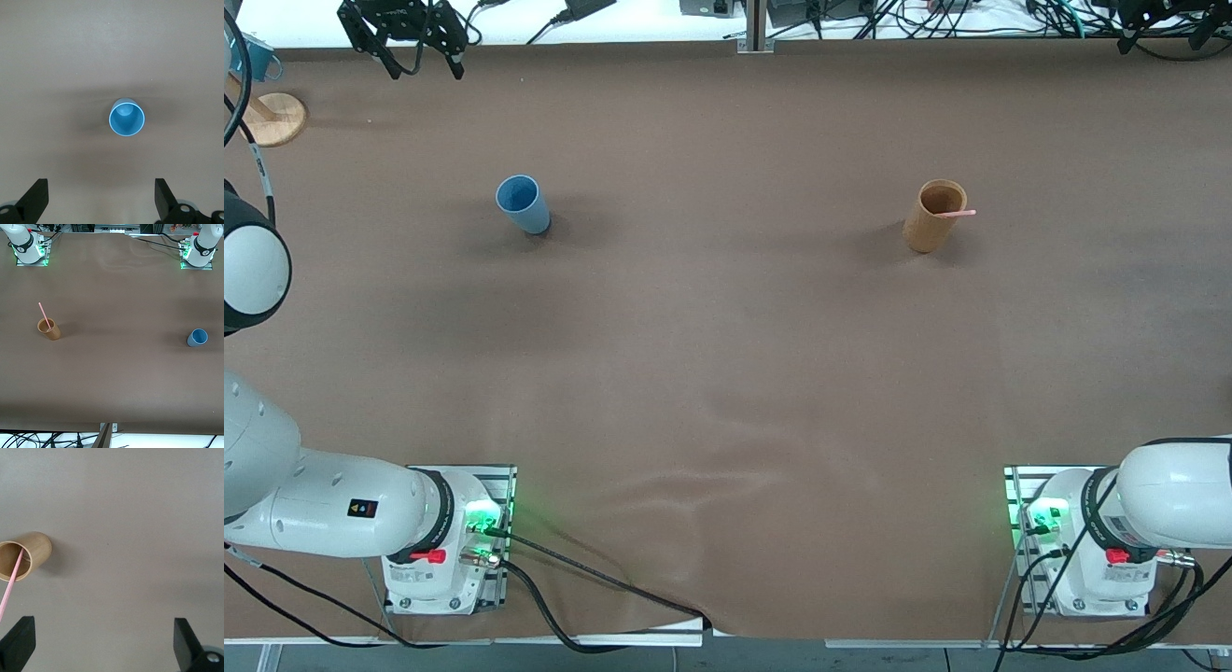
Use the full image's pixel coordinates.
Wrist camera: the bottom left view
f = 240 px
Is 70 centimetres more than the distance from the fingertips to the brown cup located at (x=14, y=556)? Yes.
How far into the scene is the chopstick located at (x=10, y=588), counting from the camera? 41.8 centimetres.
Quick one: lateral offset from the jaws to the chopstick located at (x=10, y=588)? 18.7 centimetres to the left.
